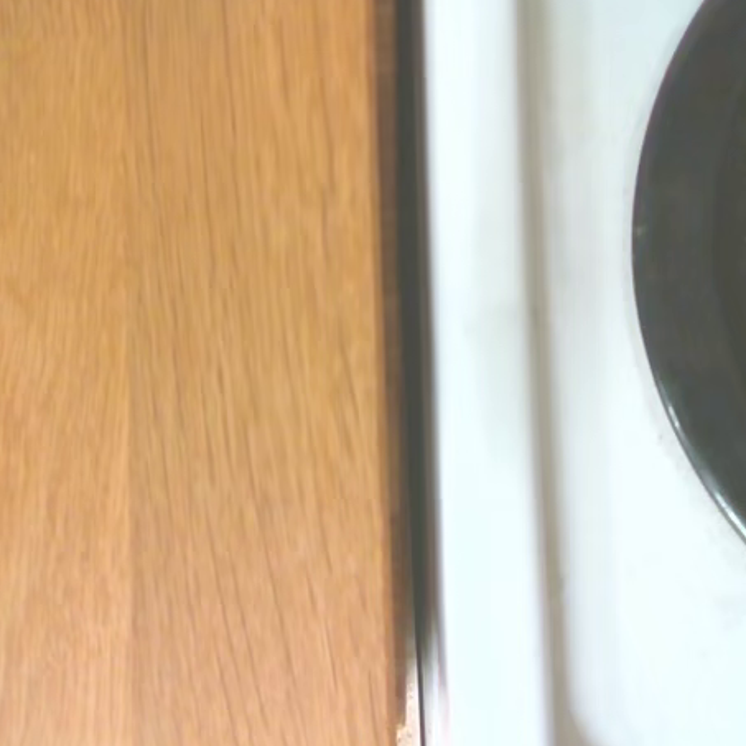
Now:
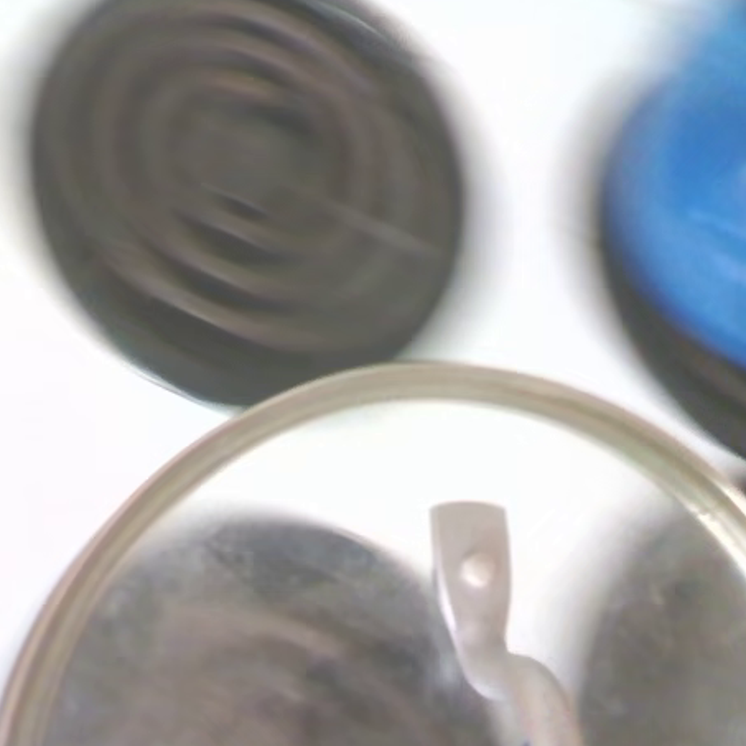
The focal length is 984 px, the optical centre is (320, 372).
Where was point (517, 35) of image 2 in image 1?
out of view
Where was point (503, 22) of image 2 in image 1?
out of view
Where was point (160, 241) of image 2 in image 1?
out of view
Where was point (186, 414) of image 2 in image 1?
out of view
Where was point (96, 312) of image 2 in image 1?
out of view
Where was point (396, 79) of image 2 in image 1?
out of view
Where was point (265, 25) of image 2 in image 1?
out of view
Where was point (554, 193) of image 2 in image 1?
out of view
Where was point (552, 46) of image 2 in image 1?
out of view
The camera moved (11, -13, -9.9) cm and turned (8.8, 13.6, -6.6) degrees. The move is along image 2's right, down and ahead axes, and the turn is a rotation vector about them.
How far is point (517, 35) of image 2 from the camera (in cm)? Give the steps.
Same point in image 1: out of view, so can't triangulate
Estimated depth ~ 48.7 cm
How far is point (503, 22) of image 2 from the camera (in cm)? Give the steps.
Same point in image 1: out of view, so can't triangulate
Estimated depth ~ 48.9 cm
